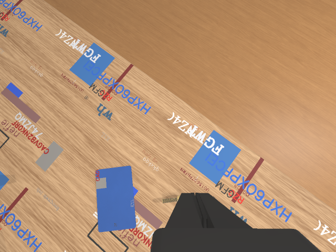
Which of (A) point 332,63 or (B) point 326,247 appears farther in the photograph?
(A) point 332,63

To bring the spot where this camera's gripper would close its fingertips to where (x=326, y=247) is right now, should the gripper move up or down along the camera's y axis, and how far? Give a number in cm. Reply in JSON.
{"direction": "down", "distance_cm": 11.0}

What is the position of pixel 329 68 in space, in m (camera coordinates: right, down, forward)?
(1.140, -0.411, 1.078)

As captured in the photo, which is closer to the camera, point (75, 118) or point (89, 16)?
point (75, 118)

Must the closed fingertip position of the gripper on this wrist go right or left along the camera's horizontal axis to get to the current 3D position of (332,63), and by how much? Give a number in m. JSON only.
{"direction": "right", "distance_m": 1.149}

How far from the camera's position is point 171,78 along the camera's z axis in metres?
1.111

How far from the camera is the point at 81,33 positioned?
10.45 inches

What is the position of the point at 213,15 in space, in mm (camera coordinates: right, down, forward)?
(352, -860, 1178)

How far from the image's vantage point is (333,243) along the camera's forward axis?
0.202m

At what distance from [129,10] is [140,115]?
1353mm

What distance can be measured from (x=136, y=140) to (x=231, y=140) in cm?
14.3

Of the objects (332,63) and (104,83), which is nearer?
(104,83)

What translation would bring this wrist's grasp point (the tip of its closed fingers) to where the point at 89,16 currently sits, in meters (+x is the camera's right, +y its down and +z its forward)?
(-0.648, -0.928, 1.113)

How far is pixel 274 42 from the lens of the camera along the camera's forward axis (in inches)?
44.22

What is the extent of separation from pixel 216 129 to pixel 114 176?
168 millimetres

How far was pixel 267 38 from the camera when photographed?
1.130m

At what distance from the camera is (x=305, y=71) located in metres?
1.080

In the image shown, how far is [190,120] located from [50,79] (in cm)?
24.2

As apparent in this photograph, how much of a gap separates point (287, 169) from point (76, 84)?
1.234 meters

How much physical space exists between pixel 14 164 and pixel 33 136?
0.165 feet

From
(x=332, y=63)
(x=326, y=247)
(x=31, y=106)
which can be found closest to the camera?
(x=326, y=247)

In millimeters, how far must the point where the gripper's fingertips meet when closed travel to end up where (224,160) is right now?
134

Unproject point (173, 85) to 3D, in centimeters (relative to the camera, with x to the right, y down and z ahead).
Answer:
(4.0, -29.1, 110.2)

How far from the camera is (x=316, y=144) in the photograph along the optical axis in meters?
1.002

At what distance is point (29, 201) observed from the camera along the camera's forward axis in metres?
0.225

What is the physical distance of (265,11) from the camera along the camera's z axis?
3.824ft

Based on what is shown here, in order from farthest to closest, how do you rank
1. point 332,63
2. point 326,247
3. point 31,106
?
point 332,63 → point 31,106 → point 326,247
